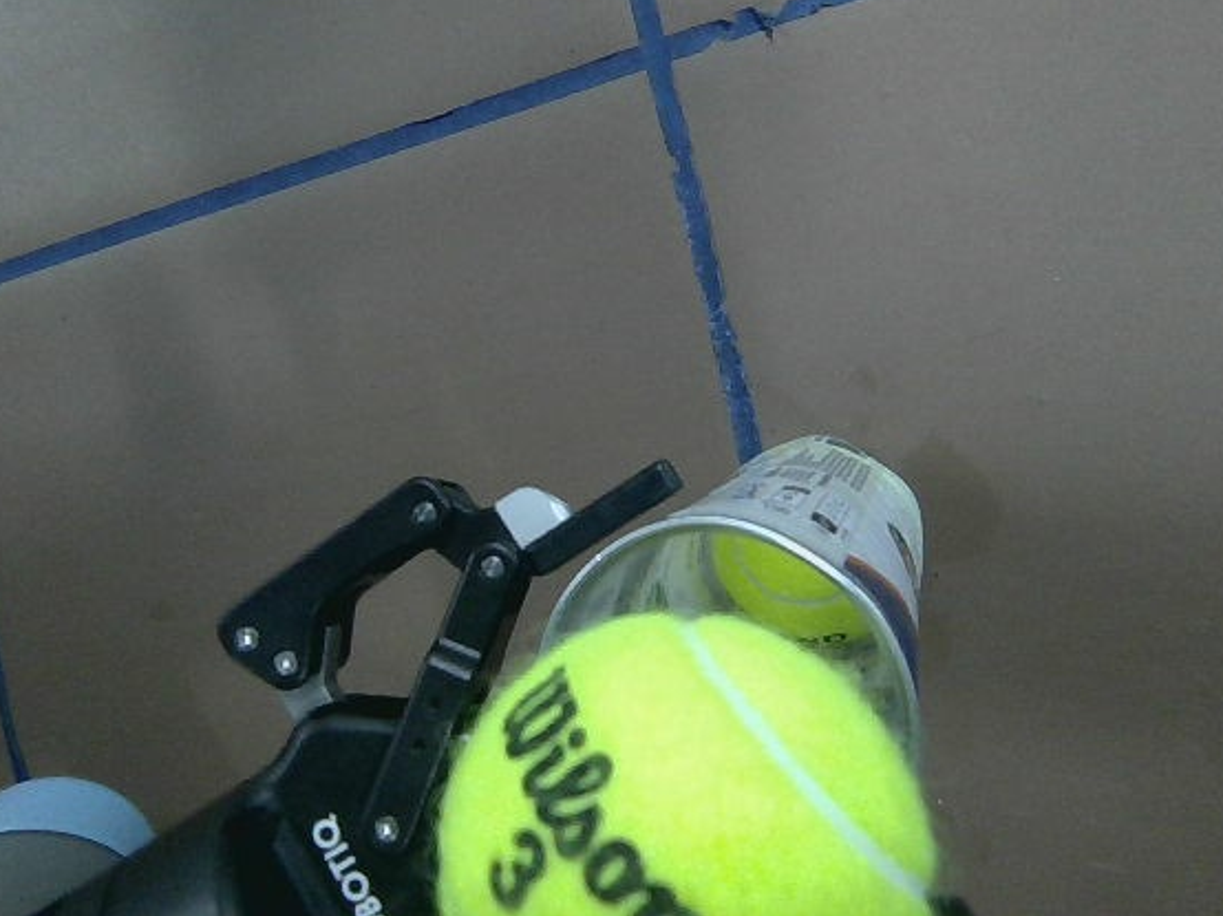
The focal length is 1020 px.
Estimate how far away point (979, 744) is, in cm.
38.6
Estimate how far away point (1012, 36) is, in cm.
36.3
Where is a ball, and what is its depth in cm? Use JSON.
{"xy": [676, 769], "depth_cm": 12.6}
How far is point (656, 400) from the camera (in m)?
0.41
